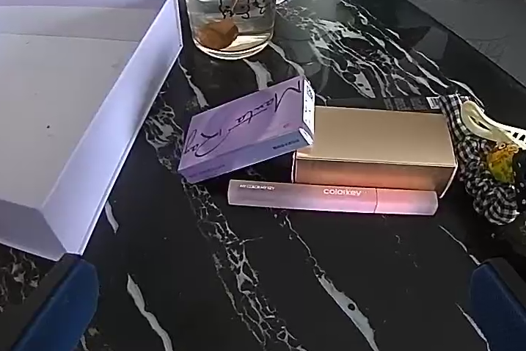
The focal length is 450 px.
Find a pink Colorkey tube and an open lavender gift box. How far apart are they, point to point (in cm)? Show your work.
Pink Colorkey tube: pixel (333, 196), depth ≈ 27.4 cm
Open lavender gift box: pixel (17, 137), depth ≈ 31.1 cm
Gap in the image plane ≈ 24.1 cm
Depth gap = 31.1 - 27.4 = 3.7 cm
Total distance = sqrt(gap in the image plane^2 + depth gap^2) = sqrt(24.1^2 + 3.7^2) = 24.4 cm
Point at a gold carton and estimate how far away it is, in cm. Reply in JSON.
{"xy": [372, 154], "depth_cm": 26.6}
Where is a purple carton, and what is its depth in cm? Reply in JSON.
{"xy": [248, 130], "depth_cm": 27.4}
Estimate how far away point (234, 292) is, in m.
0.241
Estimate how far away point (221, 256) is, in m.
0.257
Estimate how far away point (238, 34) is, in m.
0.363
